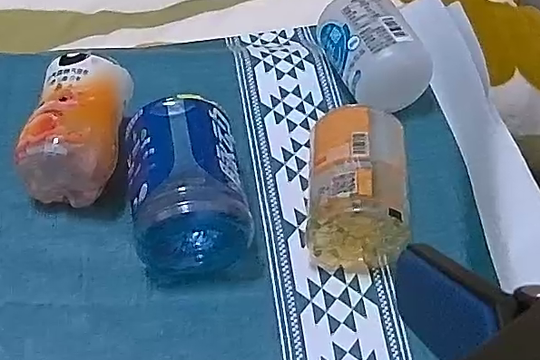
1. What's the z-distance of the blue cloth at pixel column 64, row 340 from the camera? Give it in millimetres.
347 mm
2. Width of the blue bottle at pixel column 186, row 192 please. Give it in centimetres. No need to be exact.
6 cm
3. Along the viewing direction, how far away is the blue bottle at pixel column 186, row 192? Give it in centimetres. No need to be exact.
35 cm
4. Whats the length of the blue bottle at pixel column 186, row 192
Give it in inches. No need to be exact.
4 in
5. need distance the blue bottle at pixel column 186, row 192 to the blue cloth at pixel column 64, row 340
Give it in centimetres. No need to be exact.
11 cm
